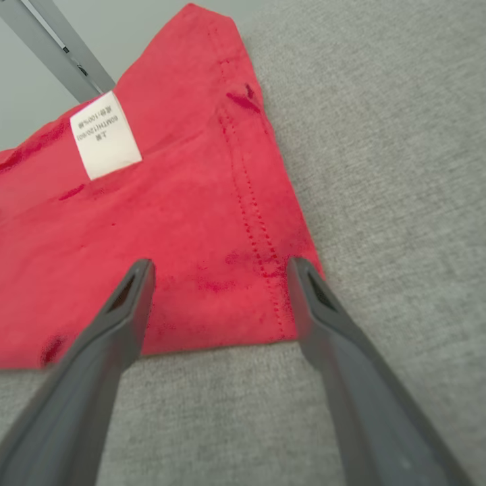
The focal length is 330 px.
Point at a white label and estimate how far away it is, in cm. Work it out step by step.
Location: (106, 136)
Edges: (89, 104), (116, 170)
Apparent size = √((116 - 89)² + (170 - 104)²) = 71 px
True size ≈ 3.2 cm
Distance = focal length × true size / apparent size = 330 × 3.2 / 71 = 14.9 cm
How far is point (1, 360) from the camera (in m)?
0.140
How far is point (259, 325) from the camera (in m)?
0.099
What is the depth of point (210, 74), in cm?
18.3
